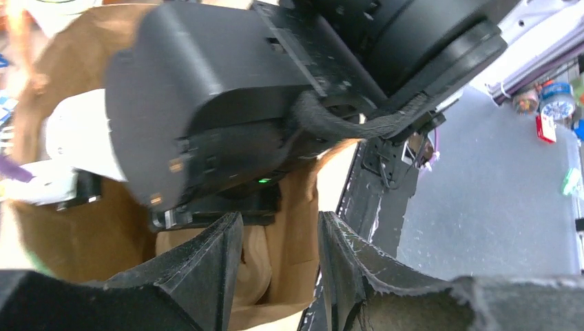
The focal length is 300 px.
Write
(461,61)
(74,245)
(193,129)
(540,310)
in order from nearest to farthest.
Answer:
(540,310)
(193,129)
(461,61)
(74,245)

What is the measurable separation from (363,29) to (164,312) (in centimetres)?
11.2

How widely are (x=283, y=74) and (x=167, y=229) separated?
5.87 inches

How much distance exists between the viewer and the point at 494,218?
56.9 cm

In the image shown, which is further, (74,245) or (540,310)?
(74,245)

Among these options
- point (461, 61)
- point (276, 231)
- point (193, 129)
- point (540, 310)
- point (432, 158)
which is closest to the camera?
point (540, 310)

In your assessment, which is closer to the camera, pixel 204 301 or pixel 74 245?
pixel 204 301

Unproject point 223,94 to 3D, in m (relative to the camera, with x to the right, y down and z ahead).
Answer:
(-0.019, -0.019, 0.078)

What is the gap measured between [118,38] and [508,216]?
69.0 cm

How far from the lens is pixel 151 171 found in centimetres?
9.6

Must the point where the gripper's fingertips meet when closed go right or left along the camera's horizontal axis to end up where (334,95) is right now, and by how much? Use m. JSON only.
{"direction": "right", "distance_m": 0.022}

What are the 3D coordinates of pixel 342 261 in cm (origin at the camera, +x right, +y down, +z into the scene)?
(1.4, 2.8, 9.0)

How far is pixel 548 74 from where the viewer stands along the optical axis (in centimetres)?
64.4

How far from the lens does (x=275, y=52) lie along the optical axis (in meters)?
0.102

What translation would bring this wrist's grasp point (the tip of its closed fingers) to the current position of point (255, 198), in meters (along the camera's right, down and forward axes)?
(-0.023, -0.002, 0.078)

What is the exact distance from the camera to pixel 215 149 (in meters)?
0.094

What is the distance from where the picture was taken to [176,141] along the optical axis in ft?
0.277

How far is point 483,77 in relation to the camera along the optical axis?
2.396 ft

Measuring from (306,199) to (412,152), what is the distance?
42.5 centimetres

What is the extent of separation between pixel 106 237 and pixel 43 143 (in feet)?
0.266

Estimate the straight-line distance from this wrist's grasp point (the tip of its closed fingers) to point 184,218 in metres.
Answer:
0.076

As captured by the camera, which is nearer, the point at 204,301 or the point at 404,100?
the point at 204,301

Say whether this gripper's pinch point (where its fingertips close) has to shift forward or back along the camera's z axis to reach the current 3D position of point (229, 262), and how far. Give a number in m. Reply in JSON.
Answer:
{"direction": "back", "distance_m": 0.031}

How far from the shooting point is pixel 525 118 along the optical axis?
729 mm

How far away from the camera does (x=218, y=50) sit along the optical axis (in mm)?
84

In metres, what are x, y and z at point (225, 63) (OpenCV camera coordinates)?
(-0.020, -0.030, 0.083)
